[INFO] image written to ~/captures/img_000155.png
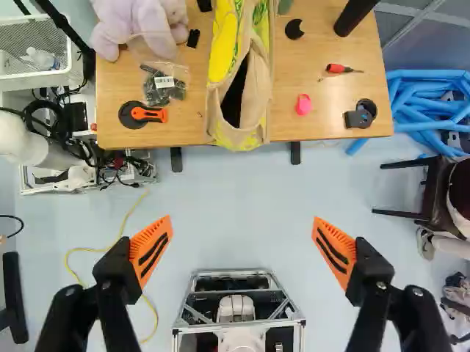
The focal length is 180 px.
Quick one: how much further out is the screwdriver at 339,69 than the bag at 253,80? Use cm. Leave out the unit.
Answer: 30.3
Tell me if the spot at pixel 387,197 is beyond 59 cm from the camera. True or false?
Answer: True.
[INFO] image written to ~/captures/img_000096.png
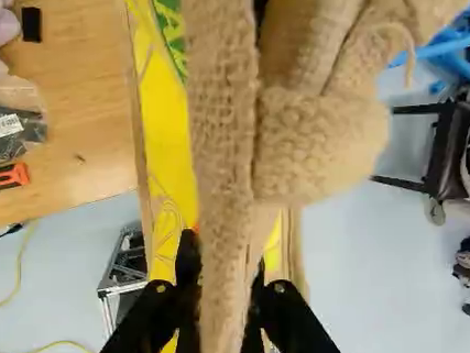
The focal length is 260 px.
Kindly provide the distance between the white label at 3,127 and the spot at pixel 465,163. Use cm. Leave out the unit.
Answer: 152.4
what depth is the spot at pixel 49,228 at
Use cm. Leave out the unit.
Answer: 112.5
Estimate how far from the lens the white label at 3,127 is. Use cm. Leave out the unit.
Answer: 45.2
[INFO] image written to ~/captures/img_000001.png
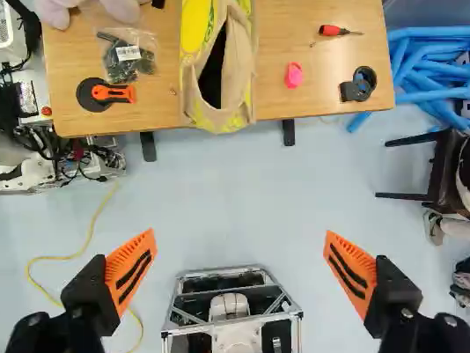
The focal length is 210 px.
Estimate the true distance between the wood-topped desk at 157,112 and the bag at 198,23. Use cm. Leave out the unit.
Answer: 23.8
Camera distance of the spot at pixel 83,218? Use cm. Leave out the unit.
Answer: 115.9
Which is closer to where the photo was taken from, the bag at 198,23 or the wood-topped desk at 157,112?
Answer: bag
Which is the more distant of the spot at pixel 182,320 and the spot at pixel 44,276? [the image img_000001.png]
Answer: spot at pixel 44,276
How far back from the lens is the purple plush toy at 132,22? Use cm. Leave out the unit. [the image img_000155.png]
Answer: 48.6
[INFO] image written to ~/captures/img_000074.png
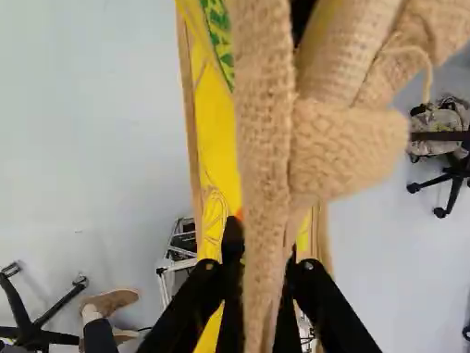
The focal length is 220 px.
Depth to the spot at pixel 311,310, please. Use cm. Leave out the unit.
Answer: 11.5
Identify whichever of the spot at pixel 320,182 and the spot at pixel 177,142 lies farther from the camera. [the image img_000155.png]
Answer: spot at pixel 320,182
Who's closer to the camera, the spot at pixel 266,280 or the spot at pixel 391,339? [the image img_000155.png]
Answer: spot at pixel 266,280
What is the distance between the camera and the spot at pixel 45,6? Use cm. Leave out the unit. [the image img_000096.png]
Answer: 46.6
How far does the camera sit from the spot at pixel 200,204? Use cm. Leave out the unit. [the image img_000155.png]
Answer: 121.2
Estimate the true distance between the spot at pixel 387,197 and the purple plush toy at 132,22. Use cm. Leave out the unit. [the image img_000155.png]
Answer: 184.0
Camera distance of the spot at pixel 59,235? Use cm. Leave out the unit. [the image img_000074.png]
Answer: 123.1
